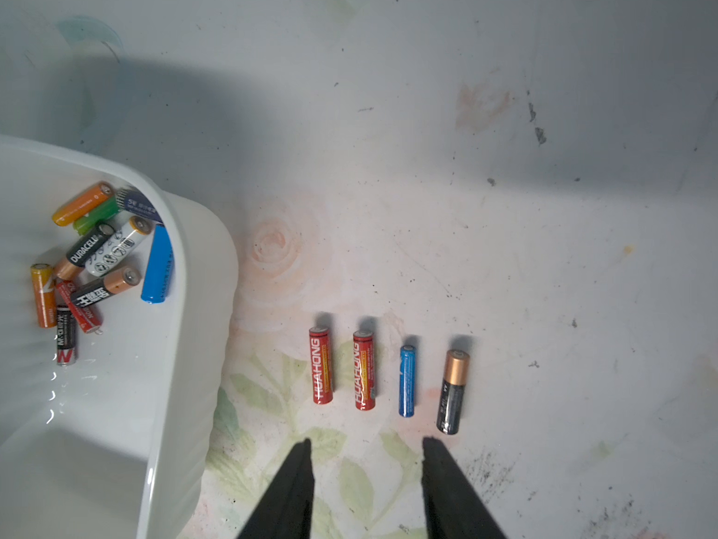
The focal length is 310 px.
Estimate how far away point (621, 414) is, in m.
0.189
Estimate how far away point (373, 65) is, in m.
0.184
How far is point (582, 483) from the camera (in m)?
0.200
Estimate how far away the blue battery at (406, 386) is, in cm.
19.8
